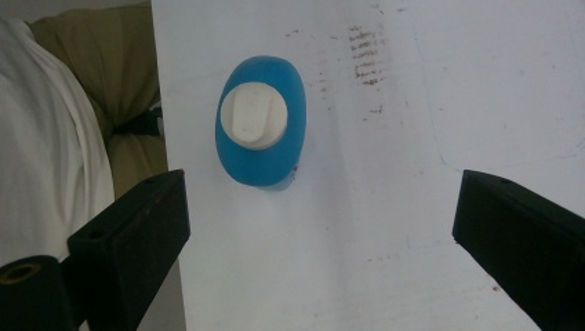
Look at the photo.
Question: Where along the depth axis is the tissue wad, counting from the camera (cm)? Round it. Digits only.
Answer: Tissue wad not visible.

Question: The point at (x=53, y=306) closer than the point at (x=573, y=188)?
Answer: Yes.

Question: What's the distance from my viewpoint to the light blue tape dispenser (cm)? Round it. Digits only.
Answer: Light blue tape dispenser not found.

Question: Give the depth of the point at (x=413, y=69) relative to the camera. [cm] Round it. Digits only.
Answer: 34

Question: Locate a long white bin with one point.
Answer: No long white bin visible.

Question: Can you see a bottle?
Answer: Yes.

